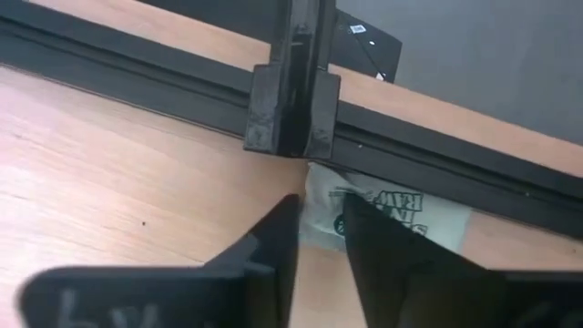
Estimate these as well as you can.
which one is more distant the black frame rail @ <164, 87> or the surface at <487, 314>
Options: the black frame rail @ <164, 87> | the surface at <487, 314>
the black frame rail @ <164, 87>
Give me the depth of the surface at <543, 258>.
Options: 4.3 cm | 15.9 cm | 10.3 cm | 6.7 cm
10.3 cm
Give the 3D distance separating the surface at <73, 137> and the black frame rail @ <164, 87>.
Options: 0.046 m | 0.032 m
0.032 m
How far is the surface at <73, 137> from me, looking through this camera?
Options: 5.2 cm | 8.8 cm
8.8 cm
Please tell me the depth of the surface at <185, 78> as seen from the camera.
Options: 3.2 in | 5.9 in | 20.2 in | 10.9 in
3.2 in
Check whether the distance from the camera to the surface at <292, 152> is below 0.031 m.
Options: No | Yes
No
